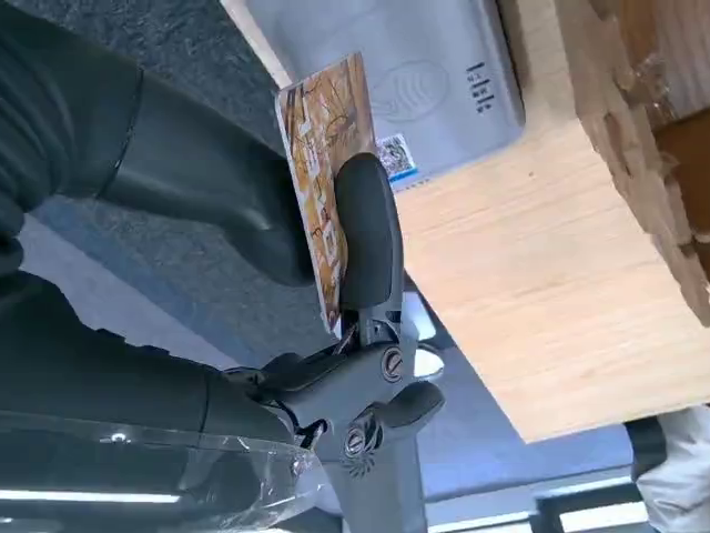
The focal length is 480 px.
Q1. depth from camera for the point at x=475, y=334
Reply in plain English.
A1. In this image, the depth of the point at x=475, y=334 is roughly 0.397 m.

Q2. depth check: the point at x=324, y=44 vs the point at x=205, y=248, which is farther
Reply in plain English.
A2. As for the point at x=324, y=44 and the point at x=205, y=248, the farther away is the point at x=205, y=248.

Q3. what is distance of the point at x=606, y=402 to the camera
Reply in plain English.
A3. The distance between the camera and the point at x=606, y=402 comes out to 0.506 m.

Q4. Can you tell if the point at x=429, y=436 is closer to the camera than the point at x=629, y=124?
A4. nope

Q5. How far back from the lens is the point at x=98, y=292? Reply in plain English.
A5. In camera coordinates, the point at x=98, y=292 has a depth of 1.497 m.

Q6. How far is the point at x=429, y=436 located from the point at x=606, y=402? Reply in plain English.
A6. Measured point to point, the point at x=429, y=436 and the point at x=606, y=402 are 2.052 m apart.

